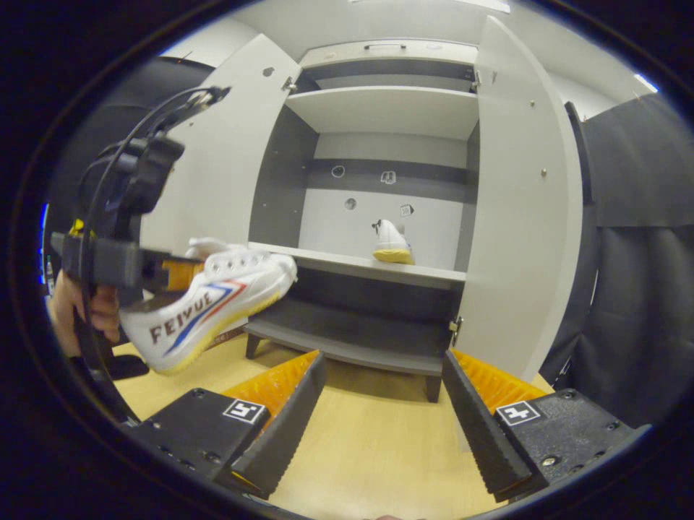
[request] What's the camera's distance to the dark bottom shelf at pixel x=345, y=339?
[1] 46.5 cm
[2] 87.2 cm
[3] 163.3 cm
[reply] [1] 46.5 cm
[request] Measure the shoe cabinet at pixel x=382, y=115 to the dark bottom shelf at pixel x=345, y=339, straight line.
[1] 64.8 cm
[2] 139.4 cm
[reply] [1] 64.8 cm
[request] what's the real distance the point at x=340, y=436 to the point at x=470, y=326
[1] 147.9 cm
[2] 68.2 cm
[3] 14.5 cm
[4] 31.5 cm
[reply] [4] 31.5 cm
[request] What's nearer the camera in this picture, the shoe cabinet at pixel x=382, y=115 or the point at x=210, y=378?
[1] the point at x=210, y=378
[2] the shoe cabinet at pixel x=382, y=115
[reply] [1] the point at x=210, y=378
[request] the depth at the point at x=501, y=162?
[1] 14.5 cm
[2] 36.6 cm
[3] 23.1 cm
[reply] [3] 23.1 cm
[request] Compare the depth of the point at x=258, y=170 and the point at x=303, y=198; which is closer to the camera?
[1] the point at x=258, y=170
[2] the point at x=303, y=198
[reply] [1] the point at x=258, y=170
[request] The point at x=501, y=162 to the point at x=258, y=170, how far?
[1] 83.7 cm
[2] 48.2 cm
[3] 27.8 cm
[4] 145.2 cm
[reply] [2] 48.2 cm
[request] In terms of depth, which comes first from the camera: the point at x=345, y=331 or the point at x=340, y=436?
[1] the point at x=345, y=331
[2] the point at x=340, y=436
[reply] [2] the point at x=340, y=436
